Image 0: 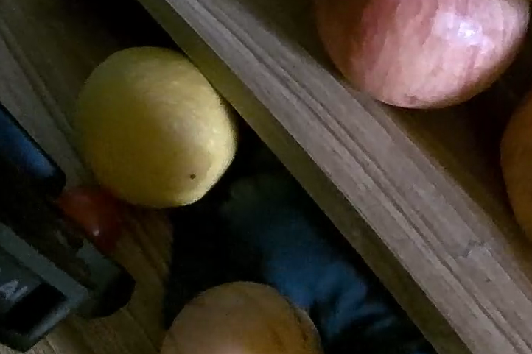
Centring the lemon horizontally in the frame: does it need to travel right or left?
right

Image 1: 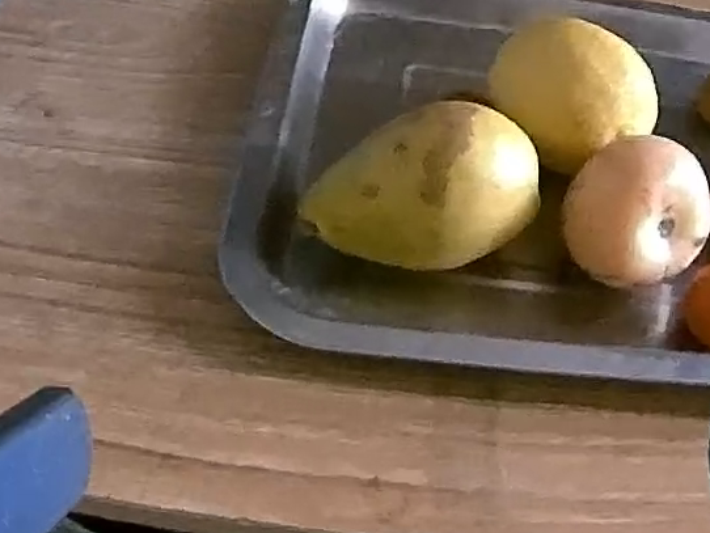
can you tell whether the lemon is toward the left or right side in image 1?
right

